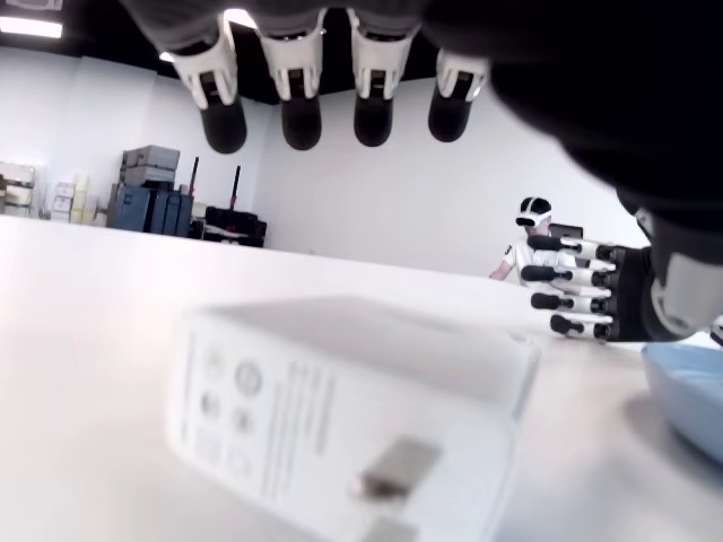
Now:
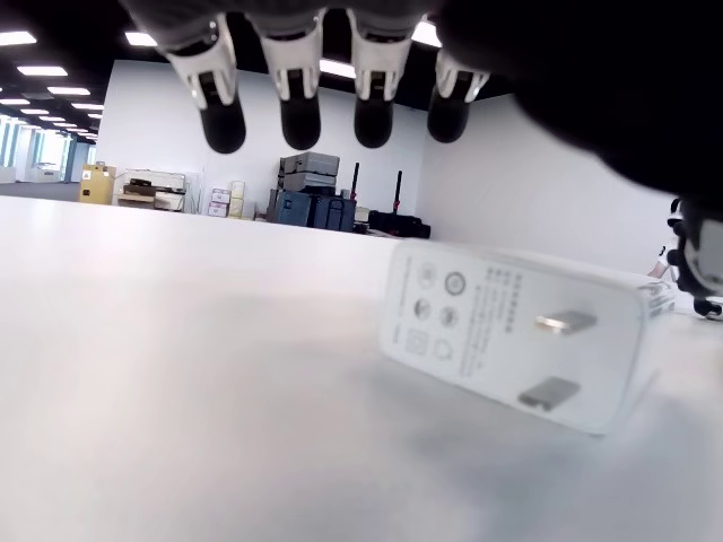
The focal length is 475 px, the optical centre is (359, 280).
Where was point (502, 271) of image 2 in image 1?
[308, 370]
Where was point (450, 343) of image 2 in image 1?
[246, 455]
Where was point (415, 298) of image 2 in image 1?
[201, 390]
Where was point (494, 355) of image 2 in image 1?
[303, 475]
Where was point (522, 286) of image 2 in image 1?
[337, 396]
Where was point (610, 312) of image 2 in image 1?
[463, 441]
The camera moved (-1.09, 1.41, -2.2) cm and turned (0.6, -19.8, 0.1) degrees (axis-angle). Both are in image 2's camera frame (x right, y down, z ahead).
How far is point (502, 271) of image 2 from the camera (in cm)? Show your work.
In image 1: (308, 370)
Lens distortion: small
Corrected for the turn = (308, 370) rotated by (-0.6, 19.8, -0.1) degrees = (475, 377)
Disparity in y = 377 − 271 = 106 px
Pixels from centre = 377 − 280 = 97 px
Depth = (focal length × move down − pixels from centre × move ahead) ÷ disparity = (475 × 1.41 − 97 × (-2.2)) ÷ 106 = (669.75 − (-213.4)) ÷ 106 = 883.15 ÷ 106 = 8.3 cm
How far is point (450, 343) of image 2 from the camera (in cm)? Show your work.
In image 1: (246, 455)
Lens distortion: too large to triangulate
Estimated depth ≈ 8.8 cm
